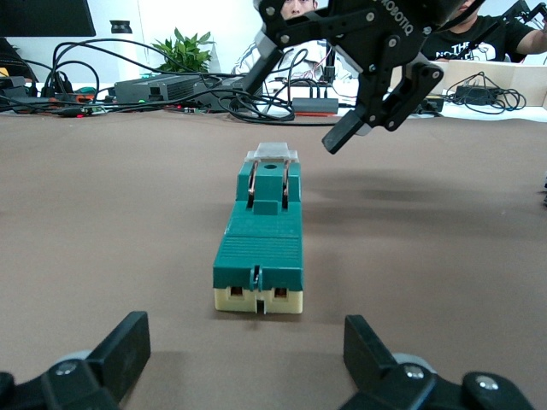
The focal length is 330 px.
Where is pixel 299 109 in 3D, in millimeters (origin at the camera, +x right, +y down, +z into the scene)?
(47, -199, 665)

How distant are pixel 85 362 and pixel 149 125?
515mm

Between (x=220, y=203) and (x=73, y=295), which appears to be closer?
(x=73, y=295)

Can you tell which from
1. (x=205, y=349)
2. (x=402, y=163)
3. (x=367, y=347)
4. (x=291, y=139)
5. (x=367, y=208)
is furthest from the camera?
(x=291, y=139)

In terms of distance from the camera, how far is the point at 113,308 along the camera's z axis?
6.69 inches

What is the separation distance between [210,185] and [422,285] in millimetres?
210

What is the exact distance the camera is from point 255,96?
67.3 cm

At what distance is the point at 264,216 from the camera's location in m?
0.199

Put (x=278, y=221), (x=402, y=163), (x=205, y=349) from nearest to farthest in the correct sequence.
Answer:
(x=205, y=349), (x=278, y=221), (x=402, y=163)

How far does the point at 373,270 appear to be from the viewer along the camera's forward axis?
0.200 meters

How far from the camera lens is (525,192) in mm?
305

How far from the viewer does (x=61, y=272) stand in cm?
19.8

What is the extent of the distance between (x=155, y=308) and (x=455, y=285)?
6.49 inches

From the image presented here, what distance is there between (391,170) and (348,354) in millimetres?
259

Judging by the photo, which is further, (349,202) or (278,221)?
(349,202)

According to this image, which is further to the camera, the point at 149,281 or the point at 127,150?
the point at 127,150

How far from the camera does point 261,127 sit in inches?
21.52

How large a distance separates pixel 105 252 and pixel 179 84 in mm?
602

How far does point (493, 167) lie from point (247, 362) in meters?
0.360

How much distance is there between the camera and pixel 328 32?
0.733ft

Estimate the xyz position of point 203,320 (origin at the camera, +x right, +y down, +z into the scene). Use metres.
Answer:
(-0.036, 0.055, 0.163)

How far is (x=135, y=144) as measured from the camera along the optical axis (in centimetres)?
45.4

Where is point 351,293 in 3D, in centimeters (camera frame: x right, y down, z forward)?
(4.1, 4.6, 18.0)
